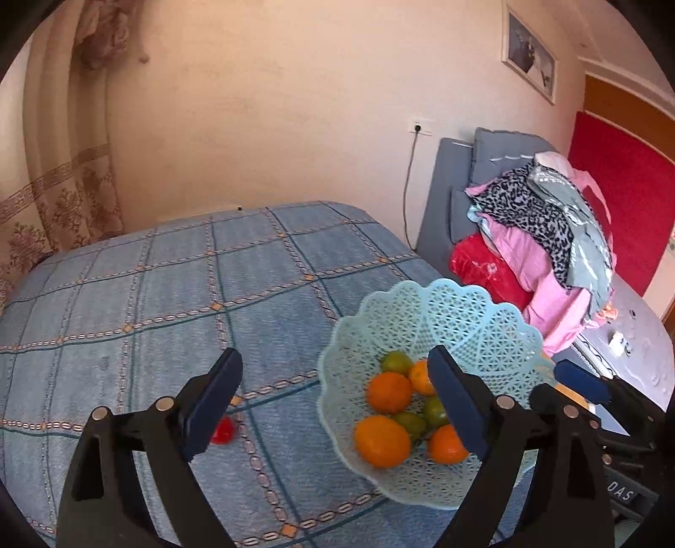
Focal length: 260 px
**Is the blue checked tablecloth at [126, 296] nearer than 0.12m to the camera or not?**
No

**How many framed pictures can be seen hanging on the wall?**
One framed picture

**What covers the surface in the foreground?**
It is covered by a blue cloth with a checked pattern.

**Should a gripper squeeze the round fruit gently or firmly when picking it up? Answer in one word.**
Gently

